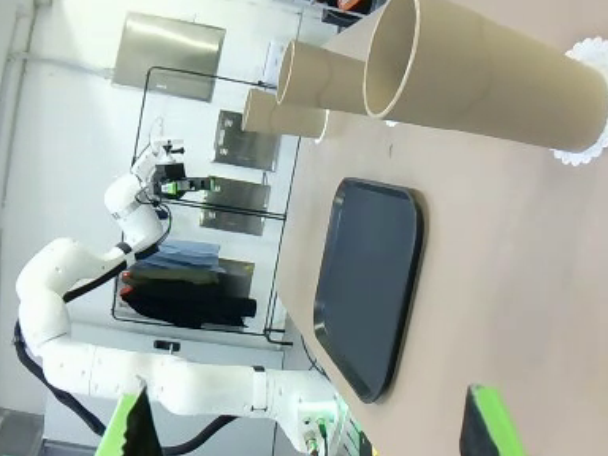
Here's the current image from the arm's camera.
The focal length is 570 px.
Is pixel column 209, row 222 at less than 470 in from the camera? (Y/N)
Y
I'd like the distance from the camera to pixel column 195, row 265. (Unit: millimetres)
Around 4706 mm
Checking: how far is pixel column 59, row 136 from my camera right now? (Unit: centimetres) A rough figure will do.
Around 467 cm
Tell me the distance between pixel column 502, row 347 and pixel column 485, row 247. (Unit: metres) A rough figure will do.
Around 0.10 m
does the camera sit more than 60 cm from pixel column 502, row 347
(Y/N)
N
